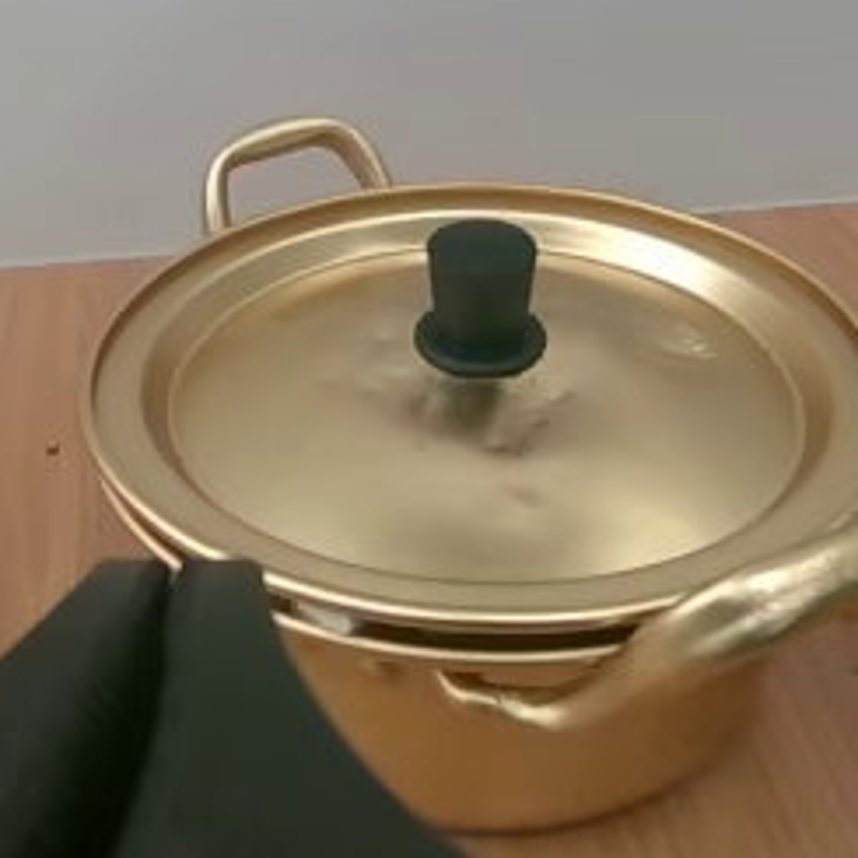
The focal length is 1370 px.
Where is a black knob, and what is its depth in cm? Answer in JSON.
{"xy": [481, 334], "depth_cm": 28.1}
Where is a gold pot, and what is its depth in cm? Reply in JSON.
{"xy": [544, 450], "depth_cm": 26.3}
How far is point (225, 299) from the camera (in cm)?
32.8
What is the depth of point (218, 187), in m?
0.358
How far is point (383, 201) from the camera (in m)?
0.357
